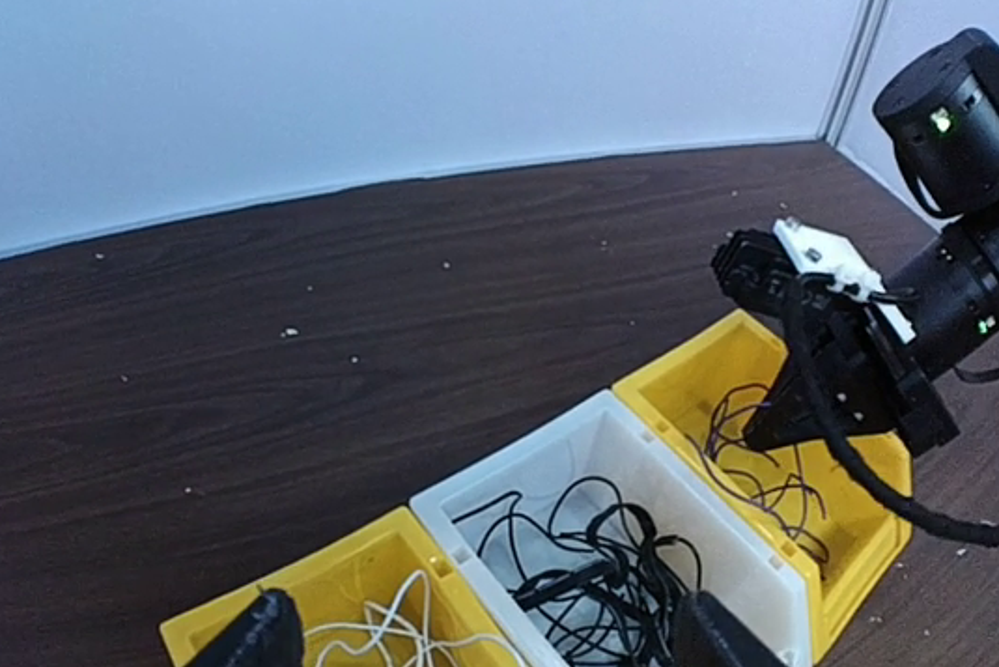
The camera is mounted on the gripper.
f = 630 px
Question: Is the white plastic bin at (600, 439) left or right of the robot hand?
Answer: Right.

Question: Is the yellow plastic bin at (678, 389) leftward or rightward of the gripper?
Answer: Right.

